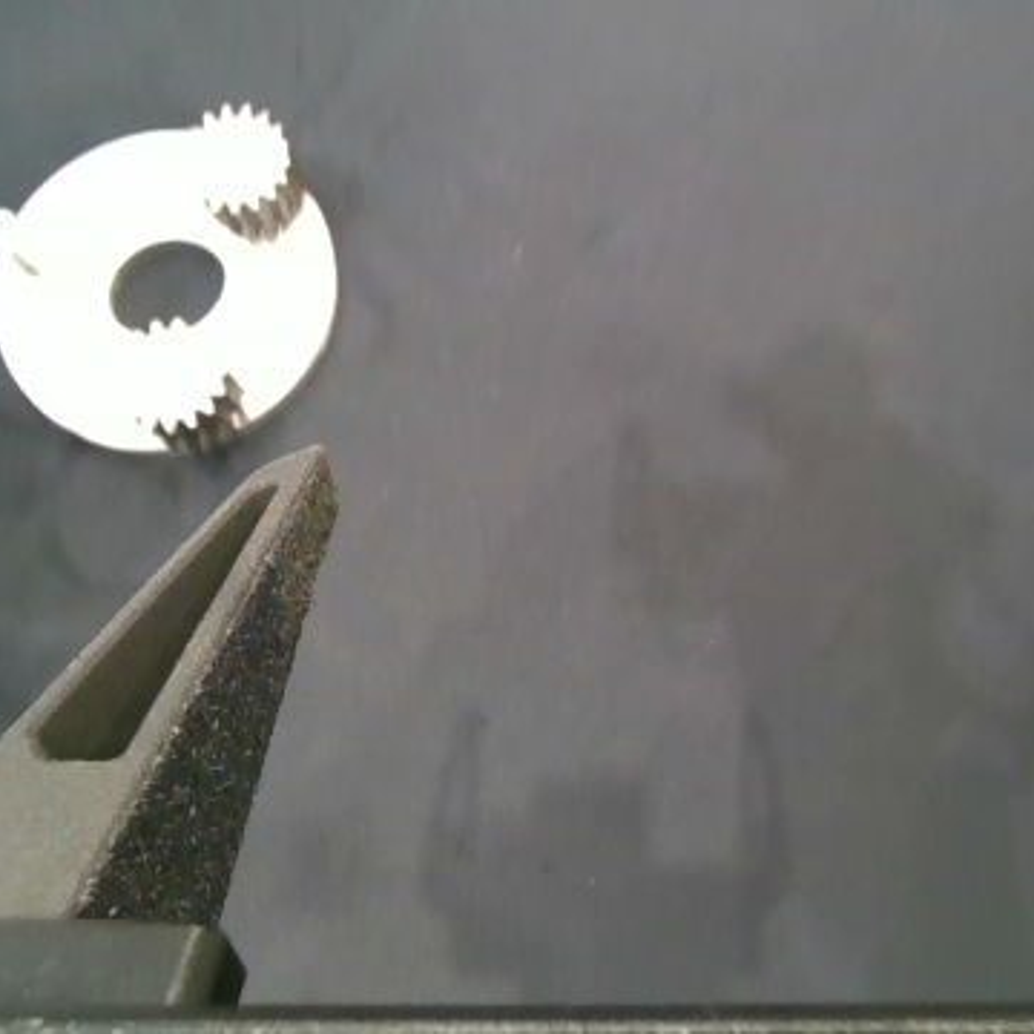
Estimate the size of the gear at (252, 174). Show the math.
Actual span ≈ 5.2 cm
Edge pixels: (247, 106), (258, 240)
Span in pixels = sqrt((258 - 247)^2 + (240 - 106)^2) = 134 px
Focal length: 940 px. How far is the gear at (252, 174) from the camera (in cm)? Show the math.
Distance from the camera = focal length * actual span / span in pixels = 940 * 5.2 / 134 = 36.5 cm
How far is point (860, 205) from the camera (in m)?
0.405
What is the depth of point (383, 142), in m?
0.408
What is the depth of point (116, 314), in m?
0.384
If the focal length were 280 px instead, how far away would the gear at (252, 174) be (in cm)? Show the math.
Distance from the camera = focal length * actual span / span in pixels = 280 * 5.2 / 134 = 10.9 cm
